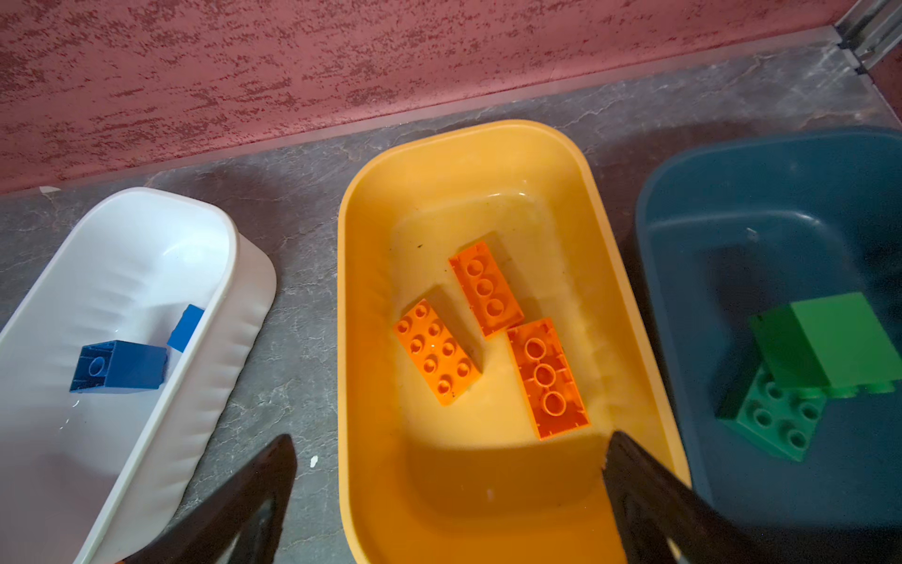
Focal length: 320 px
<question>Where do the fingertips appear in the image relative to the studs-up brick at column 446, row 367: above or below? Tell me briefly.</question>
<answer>In the image, the fingertips are below the studs-up brick at column 446, row 367.</answer>
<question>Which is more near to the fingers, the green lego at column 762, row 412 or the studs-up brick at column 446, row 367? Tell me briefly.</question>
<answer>Looks like the studs-up brick.</answer>
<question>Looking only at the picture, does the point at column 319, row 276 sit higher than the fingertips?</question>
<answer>Yes.</answer>
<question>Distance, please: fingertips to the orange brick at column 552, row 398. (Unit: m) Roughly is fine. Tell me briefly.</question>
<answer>Approximately 0.13 meters.</answer>
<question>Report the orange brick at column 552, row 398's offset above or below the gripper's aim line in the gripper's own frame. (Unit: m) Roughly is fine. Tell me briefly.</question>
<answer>Move the gripper 0.07 meters down.</answer>
